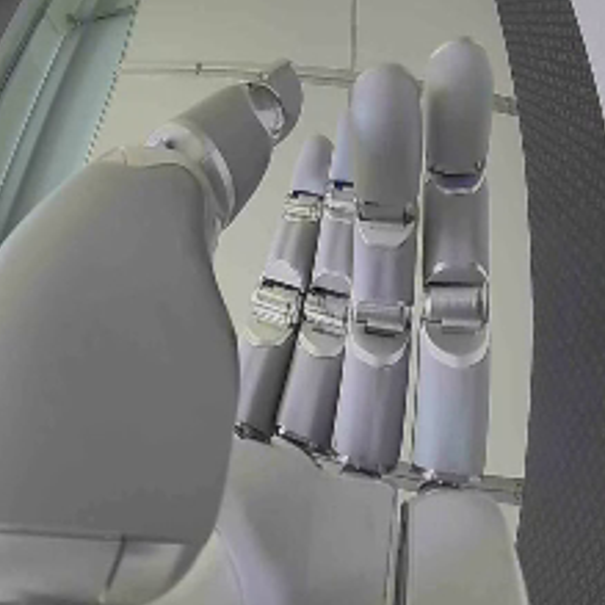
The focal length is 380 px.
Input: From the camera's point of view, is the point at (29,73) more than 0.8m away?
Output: yes
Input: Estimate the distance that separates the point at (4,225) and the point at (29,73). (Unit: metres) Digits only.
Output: 0.73
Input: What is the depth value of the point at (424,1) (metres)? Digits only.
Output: 1.12
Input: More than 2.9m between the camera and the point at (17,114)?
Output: no
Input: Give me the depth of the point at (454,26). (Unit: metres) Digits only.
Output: 1.10
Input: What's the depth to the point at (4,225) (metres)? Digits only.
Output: 1.38
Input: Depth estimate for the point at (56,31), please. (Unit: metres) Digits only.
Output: 1.59
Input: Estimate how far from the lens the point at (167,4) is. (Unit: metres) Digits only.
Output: 1.22
